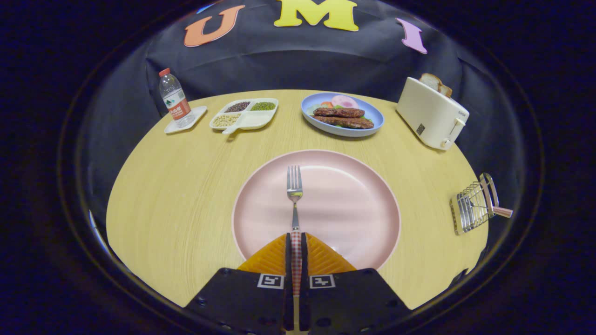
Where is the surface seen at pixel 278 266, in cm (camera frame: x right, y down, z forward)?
(-1.6, 7.5, 8.2)

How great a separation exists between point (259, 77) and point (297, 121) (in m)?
0.420

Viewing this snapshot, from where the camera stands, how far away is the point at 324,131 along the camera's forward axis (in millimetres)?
306

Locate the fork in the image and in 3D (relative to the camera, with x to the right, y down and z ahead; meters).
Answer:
[294, 196], at (-0.009, 0.037, 0.194)

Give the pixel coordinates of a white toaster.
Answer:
(430, 118)

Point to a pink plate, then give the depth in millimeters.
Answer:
[354,204], 189 millimeters

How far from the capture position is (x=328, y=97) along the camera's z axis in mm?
381

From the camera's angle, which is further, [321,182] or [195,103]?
[195,103]

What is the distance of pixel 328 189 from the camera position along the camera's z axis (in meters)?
0.204

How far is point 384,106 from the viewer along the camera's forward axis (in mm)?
433

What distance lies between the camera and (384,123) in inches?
13.88

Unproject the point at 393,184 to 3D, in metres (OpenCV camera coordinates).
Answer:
(0.155, 0.026, 0.221)

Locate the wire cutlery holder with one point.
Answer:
(472, 207)

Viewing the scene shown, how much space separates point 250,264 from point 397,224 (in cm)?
17.0

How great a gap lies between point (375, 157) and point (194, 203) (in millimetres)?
337

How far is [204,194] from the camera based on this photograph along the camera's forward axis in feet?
0.666

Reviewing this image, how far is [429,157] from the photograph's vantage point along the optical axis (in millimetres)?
271

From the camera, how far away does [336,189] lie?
0.671 ft

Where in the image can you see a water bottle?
(174, 98)

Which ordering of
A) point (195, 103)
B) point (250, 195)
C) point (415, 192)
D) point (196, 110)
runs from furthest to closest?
point (195, 103) > point (196, 110) > point (415, 192) > point (250, 195)

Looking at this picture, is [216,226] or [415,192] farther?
[415,192]

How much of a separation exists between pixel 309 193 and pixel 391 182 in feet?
0.479
